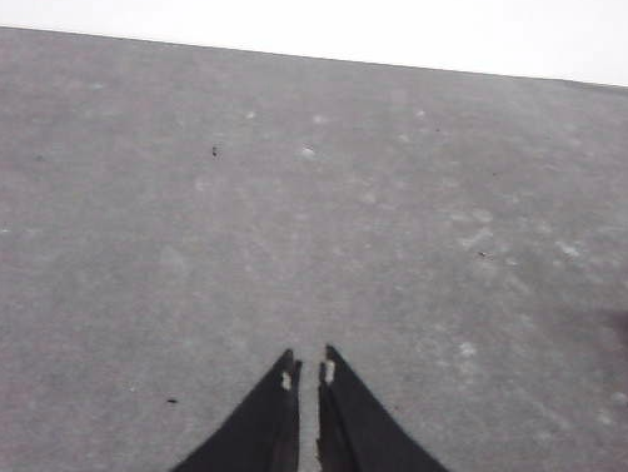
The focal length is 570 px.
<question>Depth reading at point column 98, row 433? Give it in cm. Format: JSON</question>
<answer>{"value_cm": 23.3}</answer>
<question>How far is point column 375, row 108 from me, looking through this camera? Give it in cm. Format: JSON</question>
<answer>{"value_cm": 58.9}</answer>
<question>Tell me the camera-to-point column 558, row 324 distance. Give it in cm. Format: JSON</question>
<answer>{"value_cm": 33.2}</answer>
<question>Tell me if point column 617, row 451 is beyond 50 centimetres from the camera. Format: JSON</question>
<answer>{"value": false}</answer>
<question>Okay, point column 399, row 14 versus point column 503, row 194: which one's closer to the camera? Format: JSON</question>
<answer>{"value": "point column 503, row 194"}</answer>
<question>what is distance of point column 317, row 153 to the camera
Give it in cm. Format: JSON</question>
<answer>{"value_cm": 48.2}</answer>
